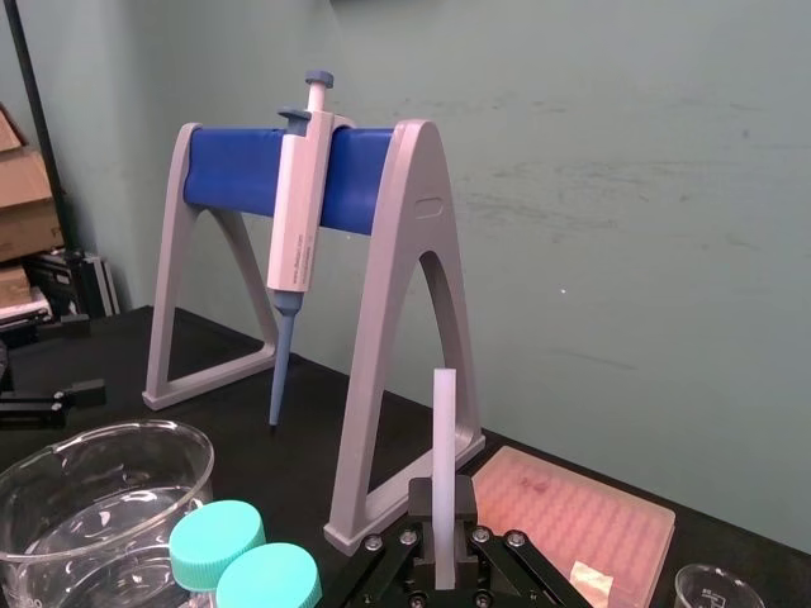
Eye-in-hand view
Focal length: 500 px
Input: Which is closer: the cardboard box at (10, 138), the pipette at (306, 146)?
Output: pipette
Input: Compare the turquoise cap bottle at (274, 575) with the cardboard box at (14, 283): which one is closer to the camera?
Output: turquoise cap bottle
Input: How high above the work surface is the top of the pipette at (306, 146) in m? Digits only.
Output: 0.288
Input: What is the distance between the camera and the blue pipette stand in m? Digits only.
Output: 0.296
